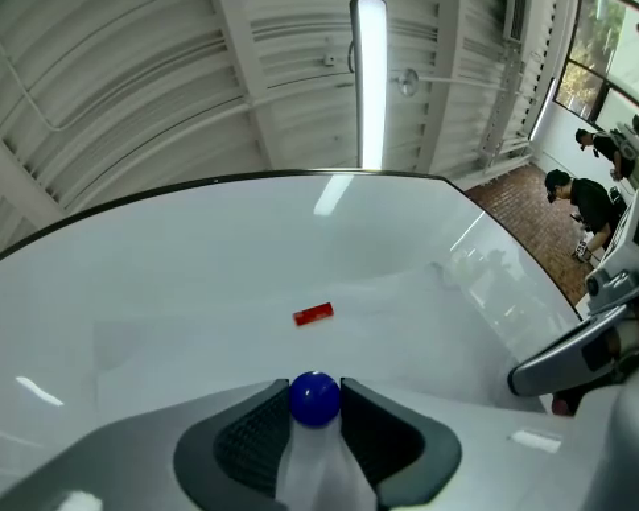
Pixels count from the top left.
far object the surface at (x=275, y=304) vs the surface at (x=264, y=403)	The surface at (x=275, y=304).
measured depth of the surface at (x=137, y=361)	3.9 inches.
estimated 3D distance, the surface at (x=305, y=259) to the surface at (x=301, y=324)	2.7 inches.
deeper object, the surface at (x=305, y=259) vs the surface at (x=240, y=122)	The surface at (x=240, y=122).
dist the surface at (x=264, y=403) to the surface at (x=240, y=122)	61.3 inches.
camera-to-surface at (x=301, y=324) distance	5.9 inches.
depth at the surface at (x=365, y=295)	6.9 inches.
